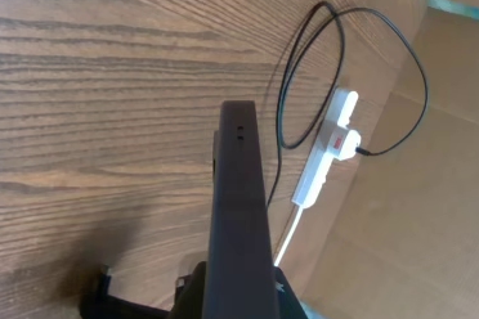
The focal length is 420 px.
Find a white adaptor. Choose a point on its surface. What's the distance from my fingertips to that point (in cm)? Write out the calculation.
Where the fingertips would meet: pixel (241, 283), depth ≈ 9.5 cm
White adaptor: pixel (338, 140), depth ≈ 65.2 cm
Ahead = object depth − fingertip depth = 65.2 − 9.5 = 55.7 cm
Right of the fingertips ≈ 14.4 cm
Down from the fingertips ≈ -2.6 cm
Straight-line distance = √(ahead² + right² + down²) = √(55.7² + 14.4² + (-2.6)²) = 57.6 cm
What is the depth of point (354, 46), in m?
0.656
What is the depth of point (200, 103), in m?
0.373
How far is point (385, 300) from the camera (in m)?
1.012
